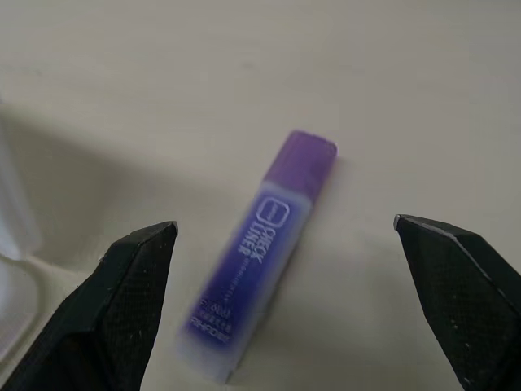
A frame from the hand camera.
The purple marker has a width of 0.9 in.
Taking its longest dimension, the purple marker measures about 4.4 in.
